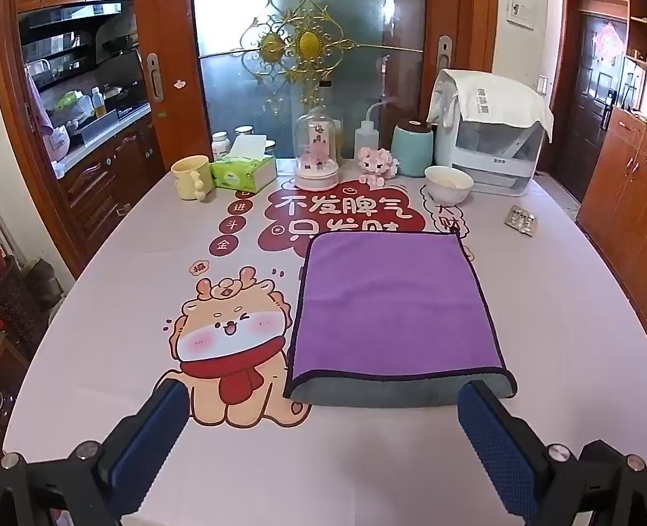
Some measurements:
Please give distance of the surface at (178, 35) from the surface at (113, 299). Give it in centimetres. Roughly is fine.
72 cm
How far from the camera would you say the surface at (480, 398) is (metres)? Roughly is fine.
0.09 m
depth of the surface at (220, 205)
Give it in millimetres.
699 mm
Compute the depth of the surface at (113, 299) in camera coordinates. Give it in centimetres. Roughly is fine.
48 cm
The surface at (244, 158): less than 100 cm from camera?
yes
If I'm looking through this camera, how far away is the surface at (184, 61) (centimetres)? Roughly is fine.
71 cm
